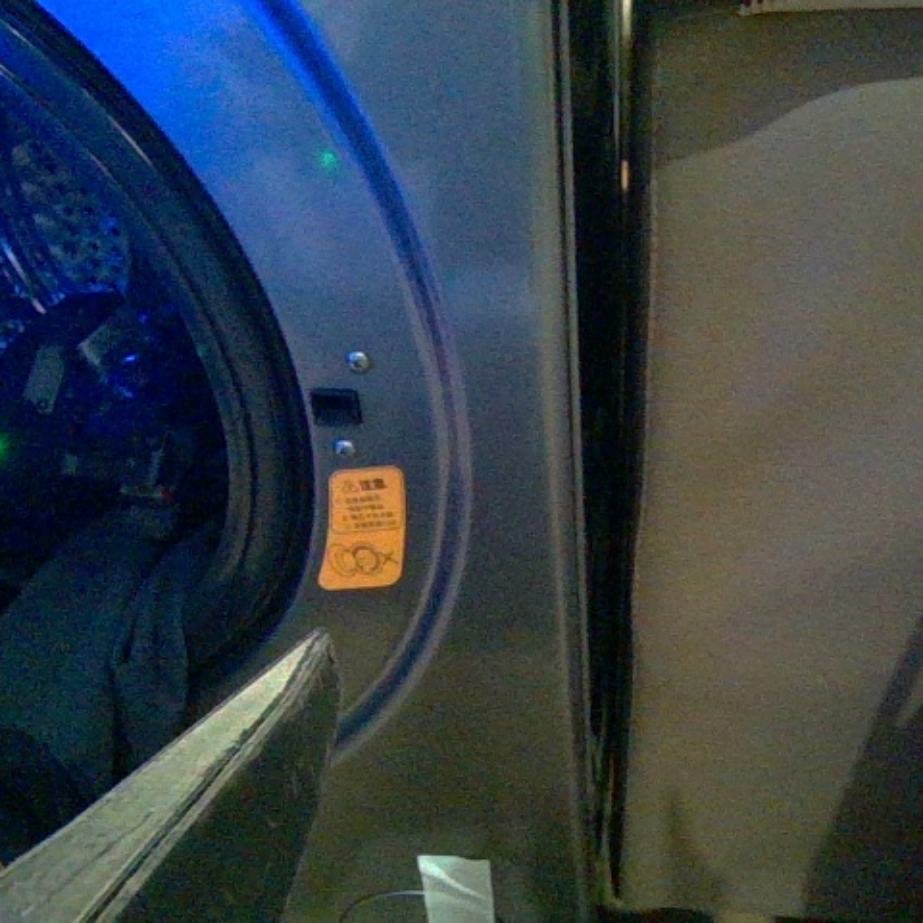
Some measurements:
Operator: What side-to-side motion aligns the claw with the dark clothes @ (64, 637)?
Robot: 24.8 cm left
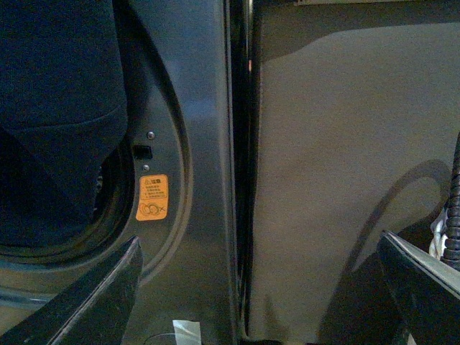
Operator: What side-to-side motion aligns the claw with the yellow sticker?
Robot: 9.5 cm left
